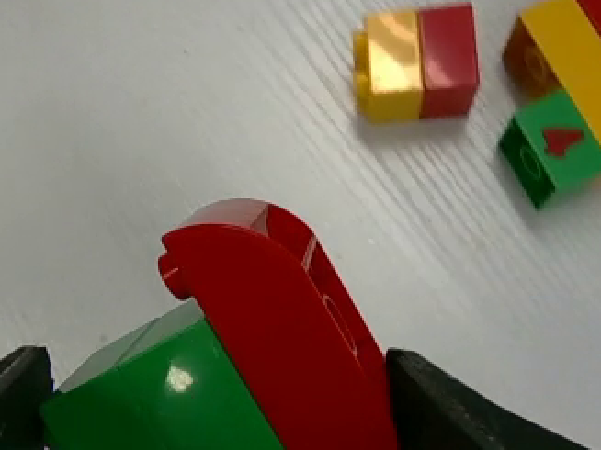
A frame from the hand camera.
Drawing a vertical line through the green brick seen at (544, 173), how many of the green curved lego seen at (157, 423) and the green brick seen at (544, 173) lie strictly to its right in the picture: one or none?

none

If this photo were printed on clear film and viewed from the back, would the green brick seen at (544, 173) be on the right or left of the green curved lego seen at (157, 423)?

left

